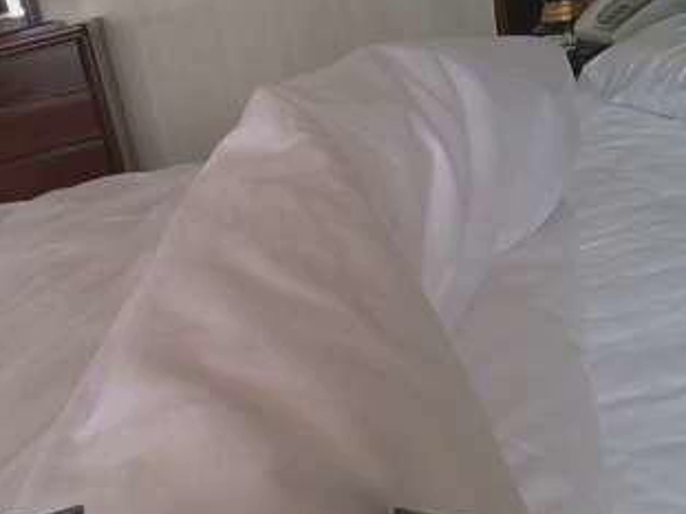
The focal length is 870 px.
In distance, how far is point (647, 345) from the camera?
81.0cm

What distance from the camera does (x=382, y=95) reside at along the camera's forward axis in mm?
587

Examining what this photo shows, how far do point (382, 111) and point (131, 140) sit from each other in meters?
3.159

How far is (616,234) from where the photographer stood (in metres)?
1.077

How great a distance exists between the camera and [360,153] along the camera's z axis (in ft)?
1.676

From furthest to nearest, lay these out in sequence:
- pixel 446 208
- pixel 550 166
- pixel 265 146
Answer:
pixel 550 166, pixel 446 208, pixel 265 146

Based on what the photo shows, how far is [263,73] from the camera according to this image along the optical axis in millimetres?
3531

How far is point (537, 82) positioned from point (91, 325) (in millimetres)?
513

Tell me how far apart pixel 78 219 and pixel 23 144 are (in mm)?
1857

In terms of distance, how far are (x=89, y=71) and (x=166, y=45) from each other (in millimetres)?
526

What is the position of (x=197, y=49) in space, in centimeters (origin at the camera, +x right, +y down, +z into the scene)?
(-58.8, -83.1, 350.6)

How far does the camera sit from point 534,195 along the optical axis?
79.3cm

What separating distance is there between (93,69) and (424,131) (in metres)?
2.692

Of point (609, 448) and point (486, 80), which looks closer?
point (609, 448)

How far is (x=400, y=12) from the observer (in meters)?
3.591

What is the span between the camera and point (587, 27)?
2.120 m

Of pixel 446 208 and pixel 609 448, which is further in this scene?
pixel 609 448

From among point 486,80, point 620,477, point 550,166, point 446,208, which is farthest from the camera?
point 550,166

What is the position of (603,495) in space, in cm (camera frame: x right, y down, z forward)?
(17.3, 16.1, 60.1)

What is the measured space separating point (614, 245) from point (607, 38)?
112.6 centimetres

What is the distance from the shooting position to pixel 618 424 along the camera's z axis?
69.2cm

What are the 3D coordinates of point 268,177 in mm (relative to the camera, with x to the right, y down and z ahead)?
(-39, -40, 445)
